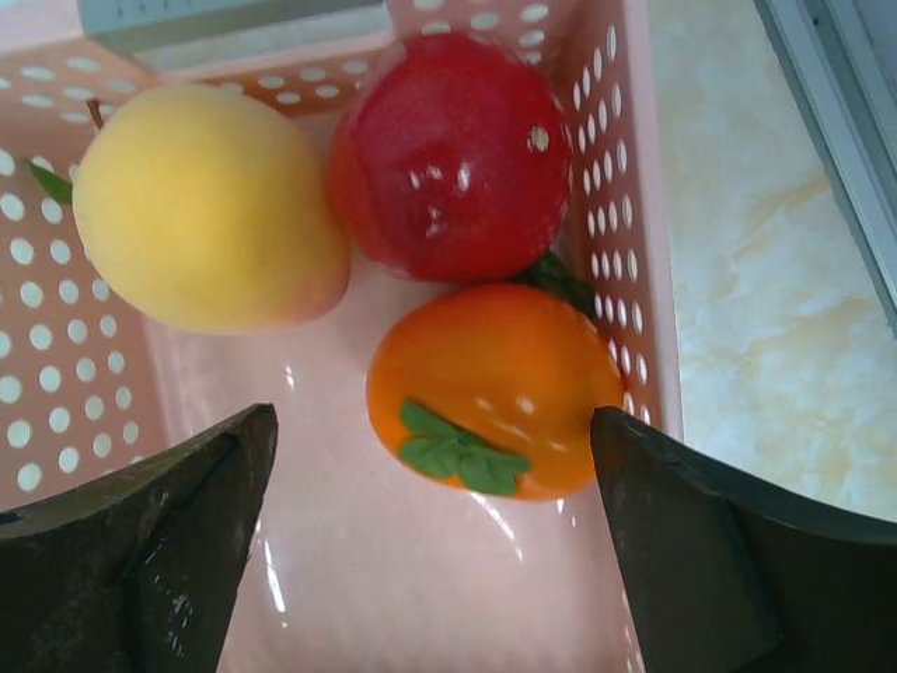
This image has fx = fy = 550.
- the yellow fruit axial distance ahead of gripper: 4.7 centimetres
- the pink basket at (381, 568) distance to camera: 24.5 centimetres
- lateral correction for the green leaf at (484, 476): Right
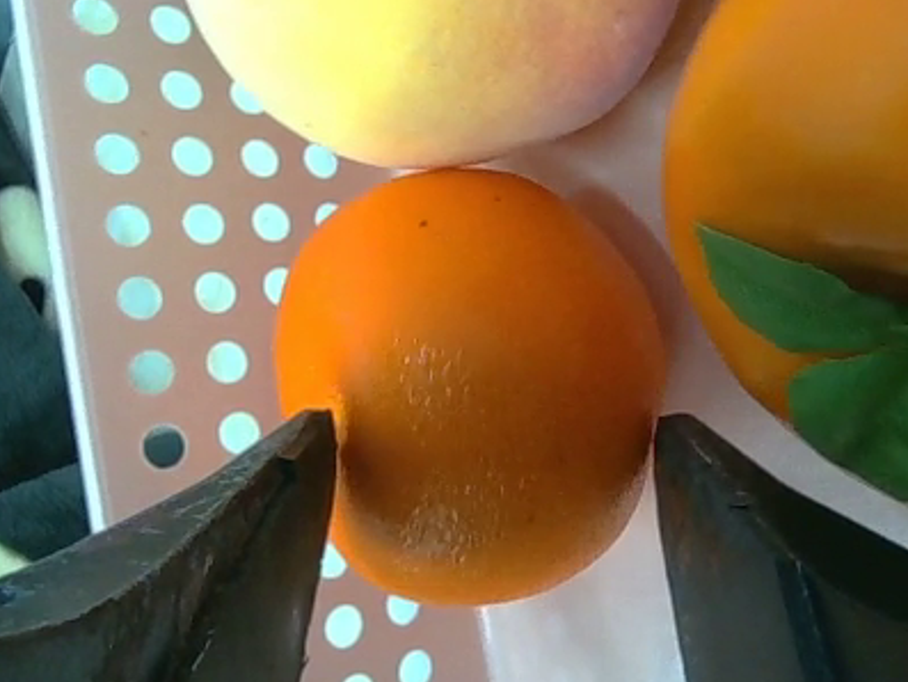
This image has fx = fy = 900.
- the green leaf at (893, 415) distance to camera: 9.3 centimetres
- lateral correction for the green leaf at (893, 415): Right
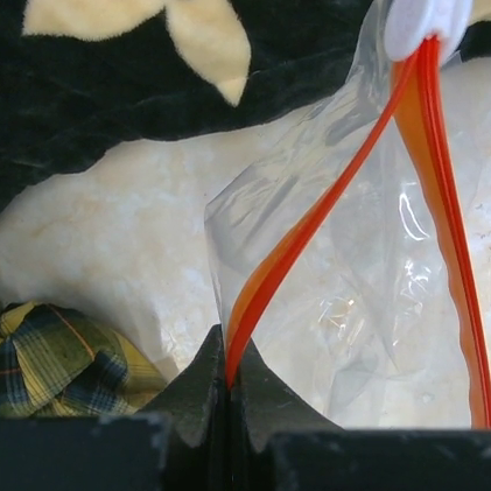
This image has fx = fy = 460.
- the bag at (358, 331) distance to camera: 35.2 centimetres
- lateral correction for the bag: Right
